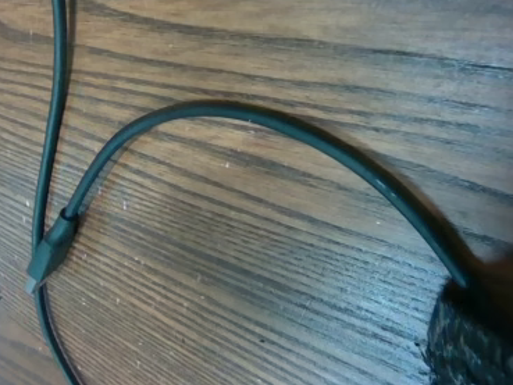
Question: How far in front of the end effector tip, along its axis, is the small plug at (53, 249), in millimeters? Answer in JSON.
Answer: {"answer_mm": 75}

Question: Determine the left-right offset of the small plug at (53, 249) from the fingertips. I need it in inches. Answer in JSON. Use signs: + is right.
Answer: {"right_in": -2.5}

